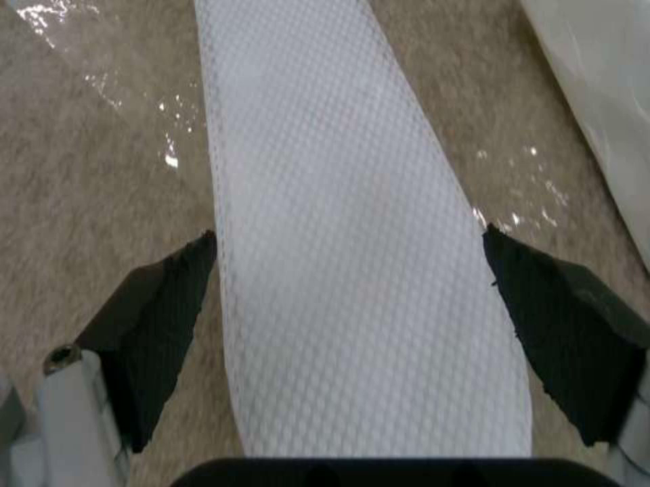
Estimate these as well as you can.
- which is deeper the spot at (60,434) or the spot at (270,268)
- Looks like the spot at (270,268).
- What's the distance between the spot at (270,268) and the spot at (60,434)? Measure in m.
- About 0.085 m, straight-line.
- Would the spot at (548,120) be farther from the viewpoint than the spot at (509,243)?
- Yes.
